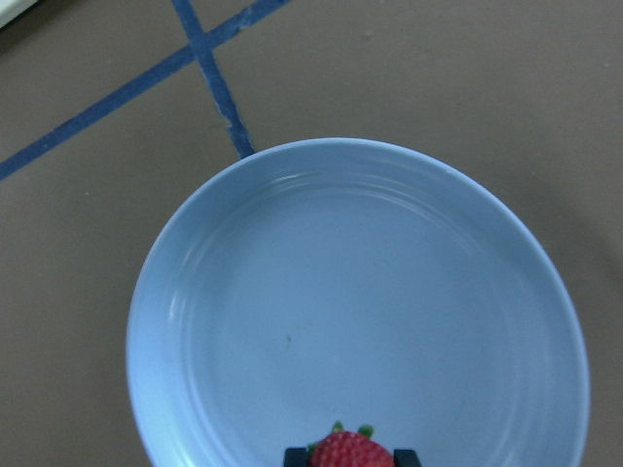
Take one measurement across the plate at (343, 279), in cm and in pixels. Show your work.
Physical size ≈ 19.2 cm
Opposite edges: (132, 302), (570, 302)
Apparent size = 570 − 132 = 438 px
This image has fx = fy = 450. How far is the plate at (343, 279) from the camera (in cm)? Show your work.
Distance from the camera = focal length × physical size / apparent size = 450 × 19.2 / 438 = 19.7 cm
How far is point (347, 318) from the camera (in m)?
0.213
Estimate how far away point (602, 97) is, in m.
0.189
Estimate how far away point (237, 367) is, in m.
0.228
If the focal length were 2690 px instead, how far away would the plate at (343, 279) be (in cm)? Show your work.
Distance from the camera = focal length × physical size / apparent size = 2690 × 19.2 / 438 = 117.9 cm
